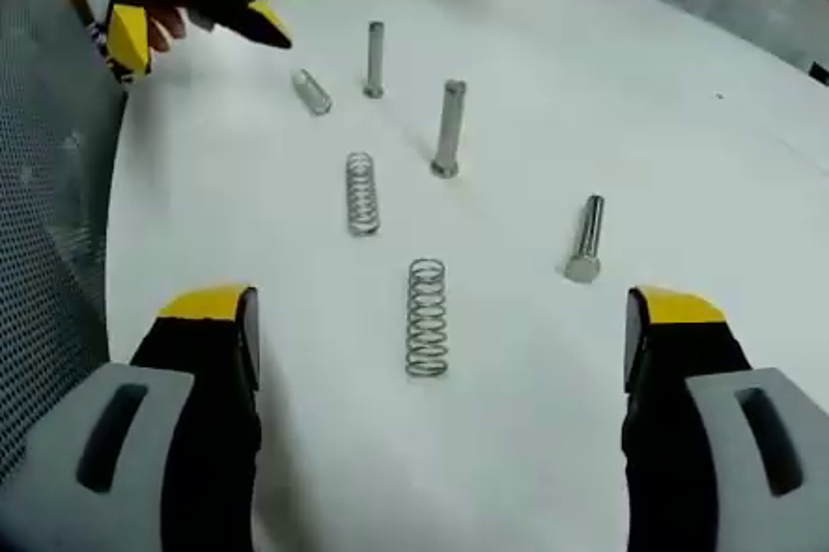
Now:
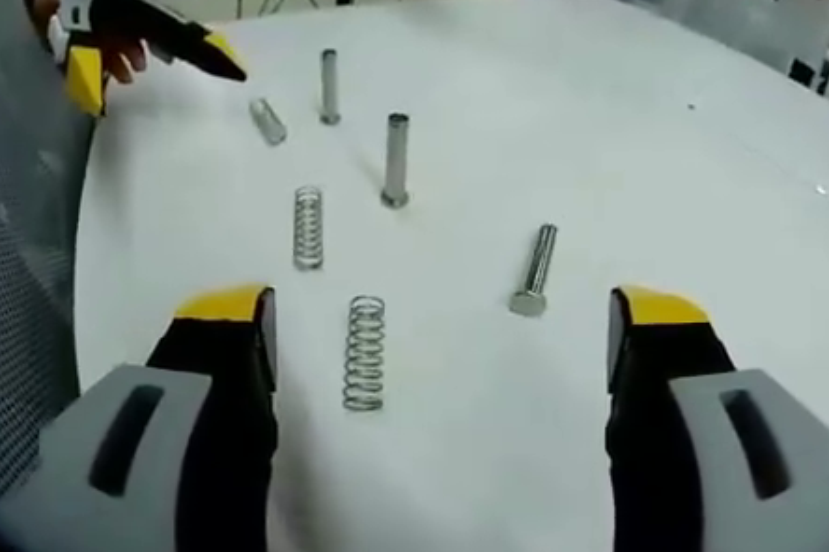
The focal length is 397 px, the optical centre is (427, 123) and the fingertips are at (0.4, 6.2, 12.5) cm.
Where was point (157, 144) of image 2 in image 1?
[195, 113]
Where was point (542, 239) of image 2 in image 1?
[591, 208]
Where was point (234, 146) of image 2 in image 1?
[276, 116]
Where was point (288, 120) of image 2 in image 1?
[332, 91]
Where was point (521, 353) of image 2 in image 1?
[572, 322]
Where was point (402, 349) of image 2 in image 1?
[464, 315]
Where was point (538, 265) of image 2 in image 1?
[589, 232]
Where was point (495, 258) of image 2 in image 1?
[544, 227]
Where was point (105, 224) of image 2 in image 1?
[140, 192]
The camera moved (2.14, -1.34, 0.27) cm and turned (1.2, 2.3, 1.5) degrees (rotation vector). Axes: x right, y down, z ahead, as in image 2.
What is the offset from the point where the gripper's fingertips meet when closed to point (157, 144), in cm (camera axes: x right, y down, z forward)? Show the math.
Match in image 1: (195, 113)
Lens distortion: too large to triangulate
Depth ≈ 26.0 cm
Right of the camera ≈ -21.2 cm
Down from the camera ≈ 1.7 cm
Offset = (right, down, depth) - fingertips = (-21.2, 1.7, 26.0) - (0.4, 6.2, 12.5) = (-21.6, -4.5, 13.5) cm
Would closing now pinch that exact spot? no
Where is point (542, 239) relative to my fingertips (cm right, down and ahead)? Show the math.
Match in image 1: (591, 208)
Lens distortion: too large to triangulate
Depth ≈ 21.1 cm
Right of the camera ≈ 6.5 cm
Down from the camera ≈ 6.5 cm
Offset = (right, down, depth) - fingertips = (6.5, 6.5, 21.1) - (0.4, 6.2, 12.5) = (6.1, 0.3, 8.6) cm
Would closing now pinch that exact spot? no
